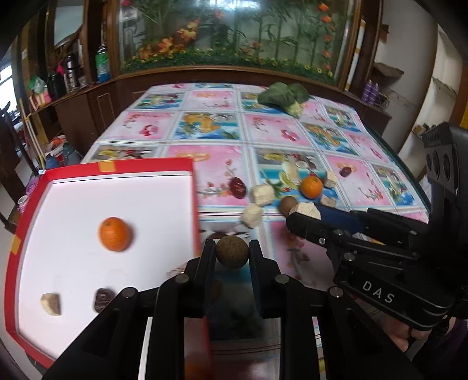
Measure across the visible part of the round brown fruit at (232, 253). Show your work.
True size ~ 2.4 cm
Endpoints: (232, 235), (232, 269)
Size in the image = 269 - 235 = 34 px
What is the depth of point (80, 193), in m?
0.187
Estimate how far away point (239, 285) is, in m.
0.156
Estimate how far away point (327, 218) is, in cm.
14.7
